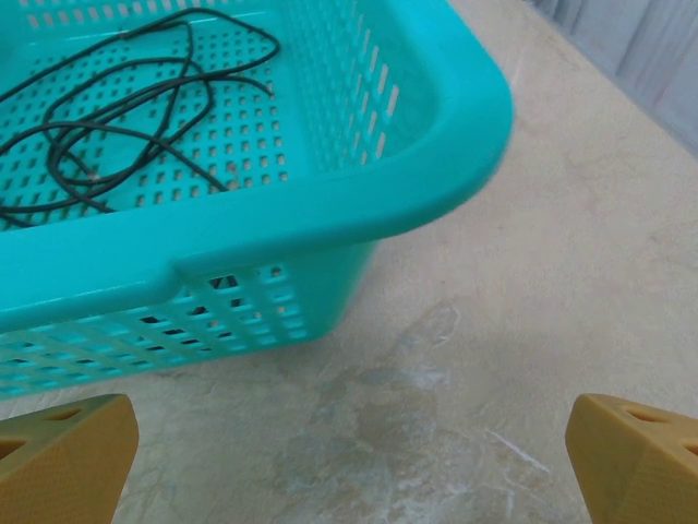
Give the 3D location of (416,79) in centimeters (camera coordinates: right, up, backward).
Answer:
(1.5, 3.9, -9.3)

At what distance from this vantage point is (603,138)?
23.2cm

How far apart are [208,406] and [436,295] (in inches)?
3.83

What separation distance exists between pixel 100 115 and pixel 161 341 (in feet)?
0.660

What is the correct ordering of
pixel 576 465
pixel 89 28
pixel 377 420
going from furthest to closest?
pixel 89 28
pixel 377 420
pixel 576 465

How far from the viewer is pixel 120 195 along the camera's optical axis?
21.6cm

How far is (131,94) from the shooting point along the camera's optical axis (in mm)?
265

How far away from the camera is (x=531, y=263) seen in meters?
0.185

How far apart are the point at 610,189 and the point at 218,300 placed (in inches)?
7.75

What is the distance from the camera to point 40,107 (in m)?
0.269

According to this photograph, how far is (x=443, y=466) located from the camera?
0.452 ft

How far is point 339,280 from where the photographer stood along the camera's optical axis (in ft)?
0.364

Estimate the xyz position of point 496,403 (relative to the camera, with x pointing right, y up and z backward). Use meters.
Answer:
(0.052, -0.050, -0.149)

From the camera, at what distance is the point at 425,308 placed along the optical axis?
0.174m

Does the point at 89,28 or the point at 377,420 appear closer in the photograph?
the point at 377,420

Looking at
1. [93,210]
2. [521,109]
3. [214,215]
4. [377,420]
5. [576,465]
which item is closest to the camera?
[214,215]

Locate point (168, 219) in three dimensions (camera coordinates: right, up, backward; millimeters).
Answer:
(-26, 6, -62)

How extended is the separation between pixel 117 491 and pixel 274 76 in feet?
0.808

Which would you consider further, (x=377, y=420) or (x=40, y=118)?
(x=40, y=118)

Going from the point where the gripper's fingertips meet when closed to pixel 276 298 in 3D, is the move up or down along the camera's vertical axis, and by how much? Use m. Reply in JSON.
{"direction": "up", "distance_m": 0.024}

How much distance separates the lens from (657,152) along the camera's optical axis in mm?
224

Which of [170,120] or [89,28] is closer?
[170,120]

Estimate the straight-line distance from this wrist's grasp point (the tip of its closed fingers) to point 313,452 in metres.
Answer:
0.058

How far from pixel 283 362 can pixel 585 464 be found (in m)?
0.104

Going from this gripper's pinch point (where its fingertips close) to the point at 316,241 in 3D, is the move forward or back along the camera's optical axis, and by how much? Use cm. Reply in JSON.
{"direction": "back", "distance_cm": 3.0}

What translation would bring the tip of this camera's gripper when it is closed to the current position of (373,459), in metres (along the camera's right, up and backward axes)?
(0.008, -0.031, -0.046)

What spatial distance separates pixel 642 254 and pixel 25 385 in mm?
243
